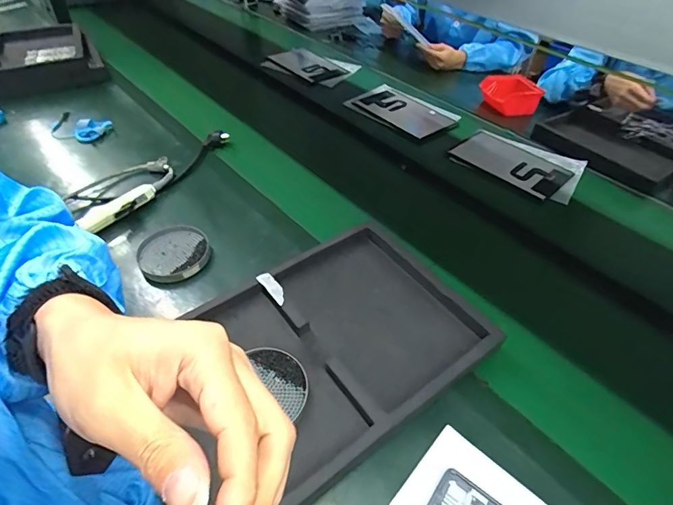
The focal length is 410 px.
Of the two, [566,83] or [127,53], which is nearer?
[566,83]

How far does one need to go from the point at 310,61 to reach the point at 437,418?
1.180 m

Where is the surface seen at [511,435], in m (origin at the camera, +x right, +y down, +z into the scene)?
(0.212, 0.223, 0.496)

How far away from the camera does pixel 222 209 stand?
797 millimetres

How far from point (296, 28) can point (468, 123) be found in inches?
34.77

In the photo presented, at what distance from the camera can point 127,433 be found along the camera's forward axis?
151mm

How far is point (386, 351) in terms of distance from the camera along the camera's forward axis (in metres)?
0.553

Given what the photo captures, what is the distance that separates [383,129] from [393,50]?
0.588 meters

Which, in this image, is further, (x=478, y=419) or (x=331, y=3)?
(x=331, y=3)

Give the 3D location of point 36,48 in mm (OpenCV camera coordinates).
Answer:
(-841, -573, 1146)

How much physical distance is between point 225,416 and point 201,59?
1.509 metres

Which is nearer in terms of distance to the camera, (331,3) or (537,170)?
(537,170)

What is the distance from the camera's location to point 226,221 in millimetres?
775

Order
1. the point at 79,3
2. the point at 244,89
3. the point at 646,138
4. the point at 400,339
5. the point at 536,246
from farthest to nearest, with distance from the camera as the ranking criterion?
the point at 79,3 > the point at 244,89 > the point at 646,138 > the point at 536,246 > the point at 400,339

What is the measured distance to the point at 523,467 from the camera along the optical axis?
1.546ft

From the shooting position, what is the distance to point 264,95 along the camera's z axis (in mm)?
1248

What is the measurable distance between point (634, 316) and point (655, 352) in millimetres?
68

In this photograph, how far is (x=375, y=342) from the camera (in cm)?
56.6

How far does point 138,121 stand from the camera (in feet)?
3.325

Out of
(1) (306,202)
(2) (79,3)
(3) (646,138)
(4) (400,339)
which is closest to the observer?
(4) (400,339)

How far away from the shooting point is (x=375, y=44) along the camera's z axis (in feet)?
4.875

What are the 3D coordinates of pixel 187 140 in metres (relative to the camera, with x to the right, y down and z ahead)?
(-0.345, -0.259, 0.948)

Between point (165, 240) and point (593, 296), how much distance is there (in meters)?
0.752
